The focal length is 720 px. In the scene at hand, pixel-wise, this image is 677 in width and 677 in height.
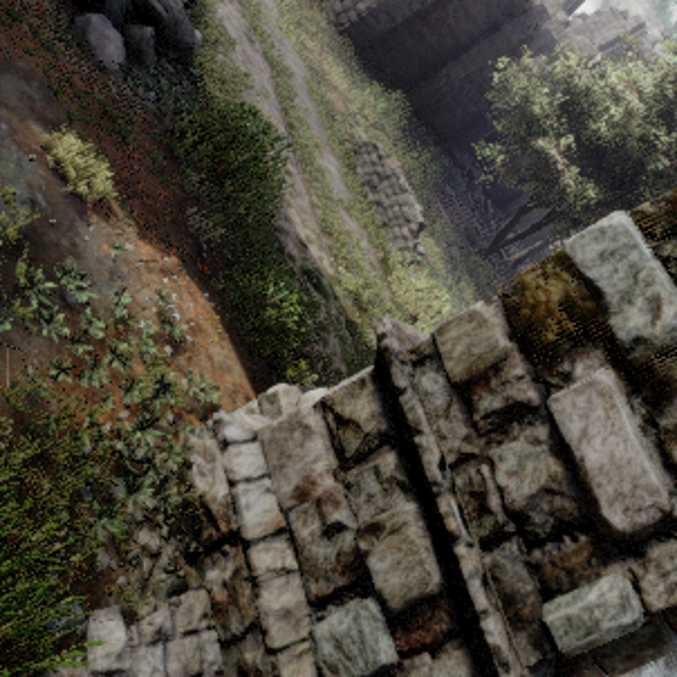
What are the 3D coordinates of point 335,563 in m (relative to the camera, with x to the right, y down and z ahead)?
(0.02, 1.77, 6.21)

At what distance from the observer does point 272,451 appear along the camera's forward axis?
6711mm

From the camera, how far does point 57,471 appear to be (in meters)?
5.77

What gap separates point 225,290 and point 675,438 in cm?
542

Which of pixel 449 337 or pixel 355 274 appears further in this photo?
pixel 355 274

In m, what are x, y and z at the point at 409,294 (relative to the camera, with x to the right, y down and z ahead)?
(1.35, -0.85, 13.35)

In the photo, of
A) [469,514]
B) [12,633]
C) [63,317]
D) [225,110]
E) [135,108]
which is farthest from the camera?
[225,110]

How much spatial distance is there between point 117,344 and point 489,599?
3719 mm

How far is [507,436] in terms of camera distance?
18.2 ft

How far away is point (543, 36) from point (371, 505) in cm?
3309

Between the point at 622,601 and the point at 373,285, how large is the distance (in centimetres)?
832

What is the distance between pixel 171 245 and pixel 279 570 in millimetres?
3613

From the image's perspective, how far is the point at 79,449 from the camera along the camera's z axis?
5947mm

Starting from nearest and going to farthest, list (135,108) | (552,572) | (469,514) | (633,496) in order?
(633,496) → (552,572) → (469,514) → (135,108)

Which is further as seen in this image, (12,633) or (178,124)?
(178,124)

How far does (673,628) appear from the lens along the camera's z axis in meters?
5.30

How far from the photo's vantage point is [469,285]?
18874mm

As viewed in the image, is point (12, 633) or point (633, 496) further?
point (633, 496)

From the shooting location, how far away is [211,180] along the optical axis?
9.43m

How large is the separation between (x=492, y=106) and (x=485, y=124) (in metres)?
0.81

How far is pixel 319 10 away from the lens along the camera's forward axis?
803 inches

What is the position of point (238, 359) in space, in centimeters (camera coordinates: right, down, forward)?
(-104, 18, 824)

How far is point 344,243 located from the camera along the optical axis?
1238 centimetres
